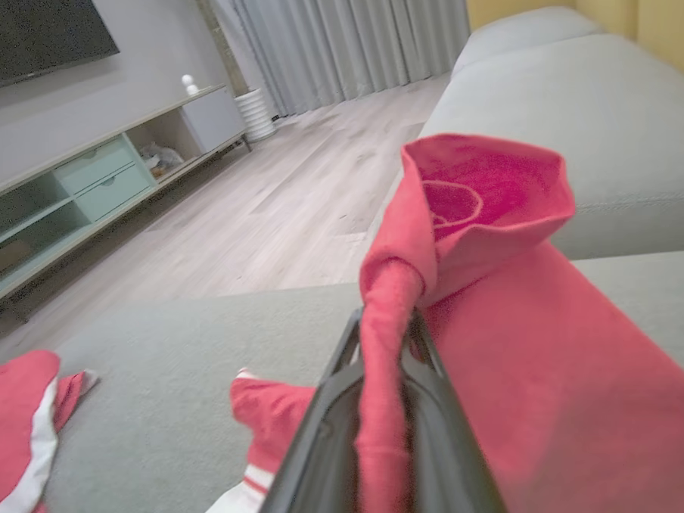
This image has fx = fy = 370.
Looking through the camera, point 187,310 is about 48 centimetres away.
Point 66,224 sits 206 centimetres from the camera.
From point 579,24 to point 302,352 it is 168 centimetres.
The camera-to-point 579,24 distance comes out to 136 centimetres.
